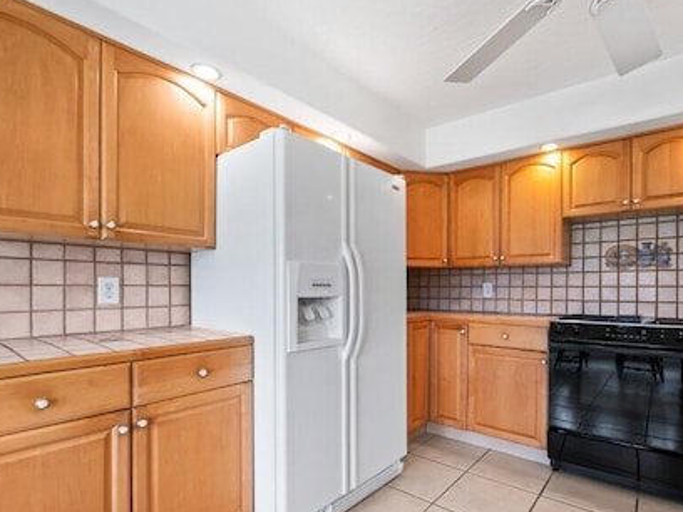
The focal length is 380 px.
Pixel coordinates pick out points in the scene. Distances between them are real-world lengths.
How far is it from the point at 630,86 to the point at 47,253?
119 inches

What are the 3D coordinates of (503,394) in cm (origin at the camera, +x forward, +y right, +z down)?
(240, 110, 93)

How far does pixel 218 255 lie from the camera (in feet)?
6.19

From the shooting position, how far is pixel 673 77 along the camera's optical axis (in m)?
1.95

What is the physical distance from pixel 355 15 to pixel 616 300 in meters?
2.37

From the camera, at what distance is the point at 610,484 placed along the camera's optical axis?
1941 mm

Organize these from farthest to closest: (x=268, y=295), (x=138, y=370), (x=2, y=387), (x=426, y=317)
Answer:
(x=426, y=317) → (x=268, y=295) → (x=138, y=370) → (x=2, y=387)

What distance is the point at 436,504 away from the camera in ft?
6.07

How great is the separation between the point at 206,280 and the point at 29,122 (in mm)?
857

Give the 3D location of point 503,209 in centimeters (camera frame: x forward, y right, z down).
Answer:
(273, 121, -32)

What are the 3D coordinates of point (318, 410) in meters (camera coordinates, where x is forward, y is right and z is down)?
(1.64, -0.09, 0.69)

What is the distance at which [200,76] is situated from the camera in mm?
1873

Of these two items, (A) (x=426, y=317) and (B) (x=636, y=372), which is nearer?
(B) (x=636, y=372)

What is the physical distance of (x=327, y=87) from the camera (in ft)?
7.23

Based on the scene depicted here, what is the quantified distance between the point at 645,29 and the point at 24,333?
253 cm

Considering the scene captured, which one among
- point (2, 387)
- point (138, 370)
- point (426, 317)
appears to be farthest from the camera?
point (426, 317)

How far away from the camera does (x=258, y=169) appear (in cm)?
169

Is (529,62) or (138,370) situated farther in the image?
(529,62)

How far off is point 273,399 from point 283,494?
15.1 inches

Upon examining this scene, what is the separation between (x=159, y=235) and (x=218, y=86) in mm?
778

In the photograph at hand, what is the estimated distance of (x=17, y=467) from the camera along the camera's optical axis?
3.69 feet

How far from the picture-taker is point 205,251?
1.97 metres
